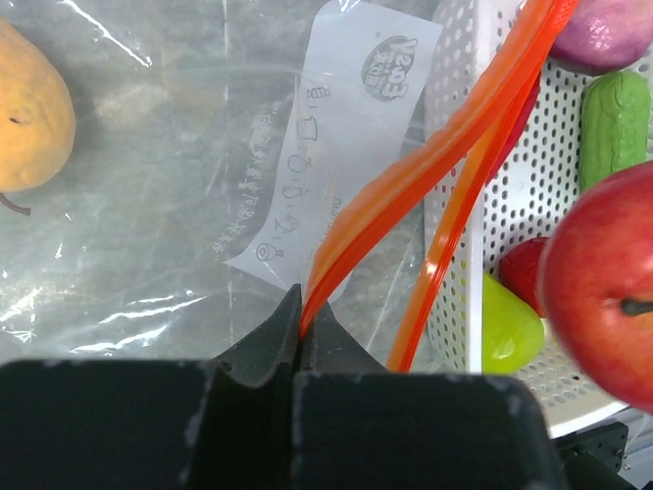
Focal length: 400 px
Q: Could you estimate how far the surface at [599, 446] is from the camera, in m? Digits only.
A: 0.463
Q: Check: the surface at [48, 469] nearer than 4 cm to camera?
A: Yes
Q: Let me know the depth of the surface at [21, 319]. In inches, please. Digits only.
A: 9.1
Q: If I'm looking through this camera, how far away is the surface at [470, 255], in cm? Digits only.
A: 23.2
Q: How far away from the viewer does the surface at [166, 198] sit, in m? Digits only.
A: 0.245
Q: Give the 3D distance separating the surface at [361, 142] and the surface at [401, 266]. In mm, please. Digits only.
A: 103
